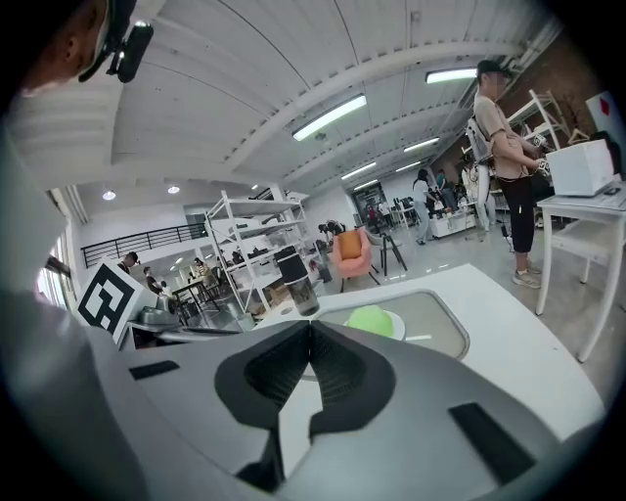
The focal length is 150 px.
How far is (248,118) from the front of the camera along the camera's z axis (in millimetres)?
1650

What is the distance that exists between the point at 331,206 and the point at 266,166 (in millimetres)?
2654

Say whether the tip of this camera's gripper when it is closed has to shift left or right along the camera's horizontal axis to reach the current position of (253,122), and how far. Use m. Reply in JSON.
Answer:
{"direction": "left", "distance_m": 0.876}

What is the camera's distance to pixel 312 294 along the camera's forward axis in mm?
516

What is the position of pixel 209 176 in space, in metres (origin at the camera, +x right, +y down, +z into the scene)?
(-1.821, -1.260, 2.171)

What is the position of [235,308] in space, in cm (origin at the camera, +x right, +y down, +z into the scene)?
(-143.1, 113.7, 245.1)

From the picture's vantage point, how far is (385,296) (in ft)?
1.384

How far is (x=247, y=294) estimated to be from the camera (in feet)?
7.034

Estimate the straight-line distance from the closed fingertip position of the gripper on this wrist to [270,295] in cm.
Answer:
229.7

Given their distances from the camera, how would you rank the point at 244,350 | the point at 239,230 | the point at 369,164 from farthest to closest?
the point at 369,164
the point at 239,230
the point at 244,350

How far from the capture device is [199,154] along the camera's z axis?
6.023 ft

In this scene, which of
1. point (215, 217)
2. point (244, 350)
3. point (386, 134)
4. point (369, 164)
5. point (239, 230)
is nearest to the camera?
point (244, 350)

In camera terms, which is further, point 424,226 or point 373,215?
point 373,215

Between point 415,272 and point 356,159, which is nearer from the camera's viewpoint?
point 415,272

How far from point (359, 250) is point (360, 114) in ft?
8.900

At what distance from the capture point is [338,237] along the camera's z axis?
8.570 ft

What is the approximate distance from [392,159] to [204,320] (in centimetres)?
705.7

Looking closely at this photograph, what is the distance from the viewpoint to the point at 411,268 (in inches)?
82.14

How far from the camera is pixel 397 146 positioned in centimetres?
395.1

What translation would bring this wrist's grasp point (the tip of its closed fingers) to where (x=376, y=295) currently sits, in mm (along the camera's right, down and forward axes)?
(223, 109, 361)

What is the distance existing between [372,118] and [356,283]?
3415mm

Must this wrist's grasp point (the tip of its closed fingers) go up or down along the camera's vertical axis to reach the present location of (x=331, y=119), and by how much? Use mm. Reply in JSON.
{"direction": "up", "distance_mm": 1909}

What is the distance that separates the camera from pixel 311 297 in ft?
1.672

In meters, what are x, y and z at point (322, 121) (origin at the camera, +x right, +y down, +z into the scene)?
(0.143, -1.809, 1.749)

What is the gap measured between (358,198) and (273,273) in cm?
451.0

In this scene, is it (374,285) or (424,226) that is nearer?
(374,285)

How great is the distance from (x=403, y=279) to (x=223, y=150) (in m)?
3.529
